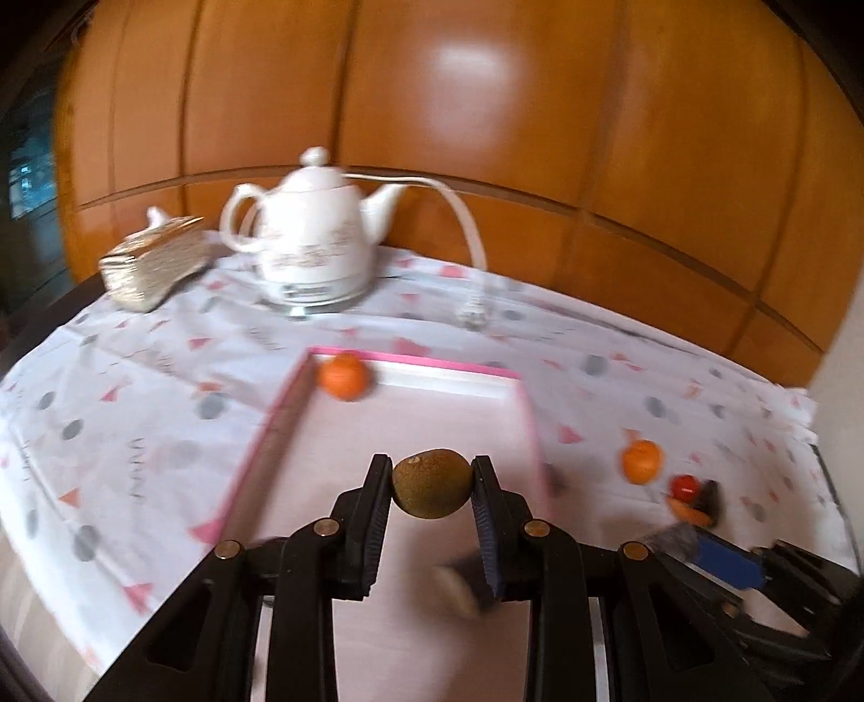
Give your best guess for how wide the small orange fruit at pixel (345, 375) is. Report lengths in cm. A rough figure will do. Roughly 4 cm
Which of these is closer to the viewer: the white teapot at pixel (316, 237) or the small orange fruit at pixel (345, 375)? The small orange fruit
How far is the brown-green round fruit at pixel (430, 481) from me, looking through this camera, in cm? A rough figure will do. Roughly 11 cm
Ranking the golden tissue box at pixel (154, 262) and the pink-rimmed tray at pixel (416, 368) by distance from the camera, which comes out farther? The golden tissue box
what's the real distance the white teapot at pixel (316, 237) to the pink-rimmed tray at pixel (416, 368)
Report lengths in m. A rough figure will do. Roughly 0.18 m
